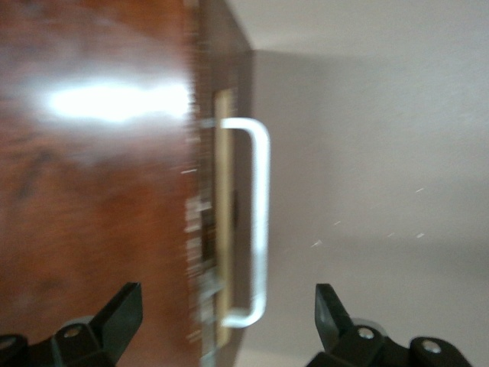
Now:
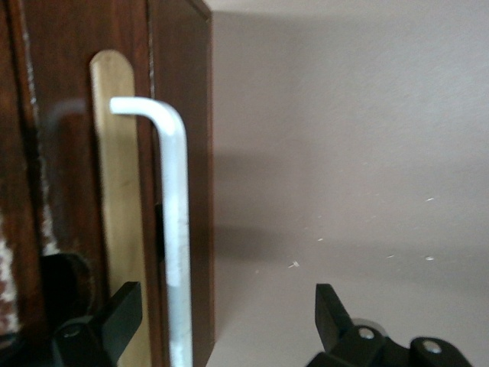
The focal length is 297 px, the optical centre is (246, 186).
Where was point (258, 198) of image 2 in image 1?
[288, 191]
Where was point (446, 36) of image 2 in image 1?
[427, 72]
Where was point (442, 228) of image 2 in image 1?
[429, 212]
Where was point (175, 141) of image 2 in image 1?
[262, 144]
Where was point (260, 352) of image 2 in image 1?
[288, 317]
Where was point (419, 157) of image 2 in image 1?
[411, 159]
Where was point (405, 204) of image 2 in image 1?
[401, 194]
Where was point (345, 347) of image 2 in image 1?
on the gripper
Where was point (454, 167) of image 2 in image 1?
[436, 166]
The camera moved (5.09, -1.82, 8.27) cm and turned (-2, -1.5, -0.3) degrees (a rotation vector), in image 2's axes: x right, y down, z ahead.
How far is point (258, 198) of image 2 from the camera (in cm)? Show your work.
Same point in image 1: (288, 191)
Lens distortion: small
Without the rotation = (288, 191) rotated by (2, 1.5, 0.3) degrees = (296, 181)
Parallax in x = 296 - 258 = 38 px
Pixels from centre = 296 - 246 = 50 px
Depth = (focal length * move right - pixels from centre * move ahead) / parallax = (297 * 5.09 - 50 * 8.27) / 38 = (1511.73 - 413.5) / 38 = 1098.23 / 38 = 28.9 cm
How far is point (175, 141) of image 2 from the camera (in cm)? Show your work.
Same point in image 1: (262, 144)
Lens distortion: small
Without the rotation = (262, 144) rotated by (2, 1.5, 0.3) degrees = (270, 133)
Parallax in x = 270 - 175 = 95 px
Pixels from centre = 270 - 246 = 24 px
Depth = (focal length * move right - pixels from centre * move ahead) / parallax = (297 * 5.09 - 24 * 8.27) / 95 = (1511.73 - 198.48) / 95 = 1313.25 / 95 = 13.8 cm
